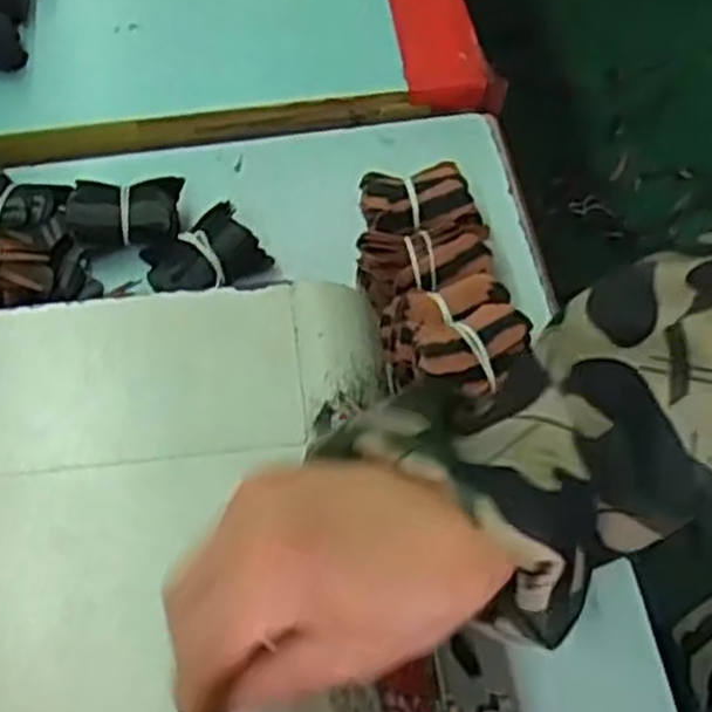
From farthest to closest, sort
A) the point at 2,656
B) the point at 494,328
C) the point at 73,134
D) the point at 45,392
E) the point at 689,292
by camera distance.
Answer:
1. the point at 73,134
2. the point at 494,328
3. the point at 45,392
4. the point at 2,656
5. the point at 689,292

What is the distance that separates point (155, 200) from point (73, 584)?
30.5 cm

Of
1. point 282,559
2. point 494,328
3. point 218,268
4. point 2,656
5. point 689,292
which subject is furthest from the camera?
point 218,268

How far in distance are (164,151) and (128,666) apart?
41.5 cm

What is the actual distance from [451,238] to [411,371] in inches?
4.24

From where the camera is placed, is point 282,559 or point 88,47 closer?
point 282,559

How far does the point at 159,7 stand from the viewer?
716 mm

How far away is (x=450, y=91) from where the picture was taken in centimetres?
70.8

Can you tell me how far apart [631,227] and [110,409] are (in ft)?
4.39

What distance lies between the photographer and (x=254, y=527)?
281mm

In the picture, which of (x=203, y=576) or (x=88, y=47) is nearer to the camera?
(x=203, y=576)

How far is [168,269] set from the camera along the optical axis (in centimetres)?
59.2

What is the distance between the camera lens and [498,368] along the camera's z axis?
540 millimetres

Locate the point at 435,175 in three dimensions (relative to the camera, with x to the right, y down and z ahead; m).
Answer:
(0.052, -0.122, 0.631)

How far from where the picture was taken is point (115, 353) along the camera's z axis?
44.1 centimetres

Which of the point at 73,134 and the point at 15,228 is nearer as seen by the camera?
the point at 15,228

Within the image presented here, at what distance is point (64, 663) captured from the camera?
37.3cm

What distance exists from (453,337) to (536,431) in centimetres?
23.6

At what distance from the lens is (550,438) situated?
302 mm

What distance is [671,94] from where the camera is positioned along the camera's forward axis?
170.0cm

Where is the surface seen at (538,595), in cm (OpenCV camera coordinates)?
(5.4, 7.2, 29.2)

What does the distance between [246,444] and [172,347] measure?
63 mm

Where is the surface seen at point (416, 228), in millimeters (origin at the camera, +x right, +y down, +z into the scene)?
(39, -84, 617)
